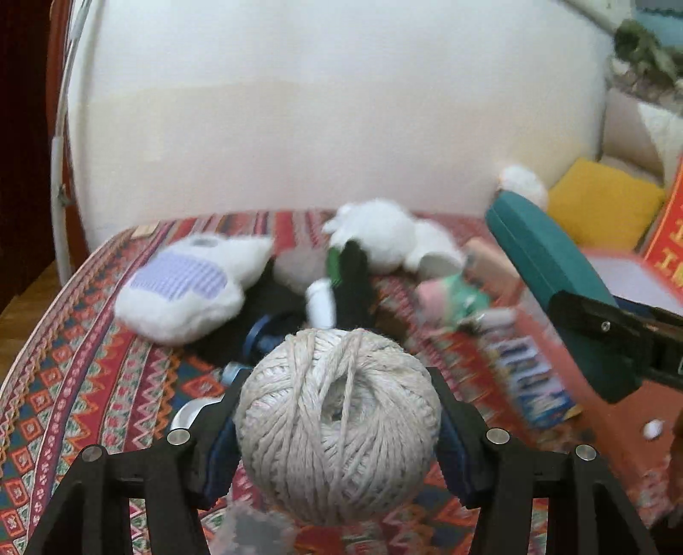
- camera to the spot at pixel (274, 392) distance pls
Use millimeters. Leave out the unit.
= 77
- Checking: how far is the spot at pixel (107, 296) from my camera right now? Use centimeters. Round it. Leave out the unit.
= 38
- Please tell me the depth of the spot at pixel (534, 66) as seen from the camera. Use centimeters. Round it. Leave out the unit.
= 64
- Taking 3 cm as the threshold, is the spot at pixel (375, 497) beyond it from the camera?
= Yes
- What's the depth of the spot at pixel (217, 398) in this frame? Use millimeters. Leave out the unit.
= 276
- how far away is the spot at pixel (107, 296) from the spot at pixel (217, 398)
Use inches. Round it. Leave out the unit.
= 11
